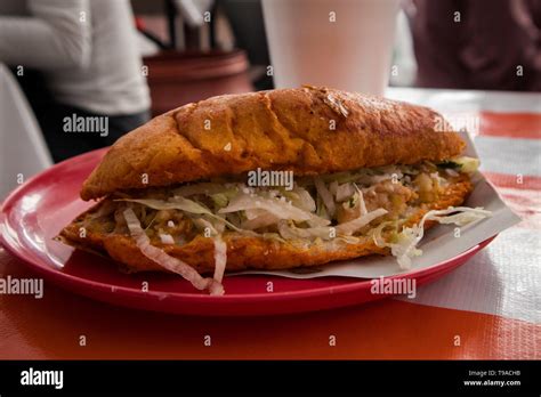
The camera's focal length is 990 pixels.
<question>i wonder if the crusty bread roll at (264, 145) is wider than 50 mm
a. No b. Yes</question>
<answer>b.</answer>
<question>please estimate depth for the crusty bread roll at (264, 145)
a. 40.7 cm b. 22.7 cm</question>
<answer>a.</answer>
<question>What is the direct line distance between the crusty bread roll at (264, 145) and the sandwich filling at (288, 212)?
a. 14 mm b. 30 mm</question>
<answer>b.</answer>
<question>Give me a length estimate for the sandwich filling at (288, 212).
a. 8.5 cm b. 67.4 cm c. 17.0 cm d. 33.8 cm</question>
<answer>c.</answer>
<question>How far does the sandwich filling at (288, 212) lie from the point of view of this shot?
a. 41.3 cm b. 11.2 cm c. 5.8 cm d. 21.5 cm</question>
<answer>a.</answer>
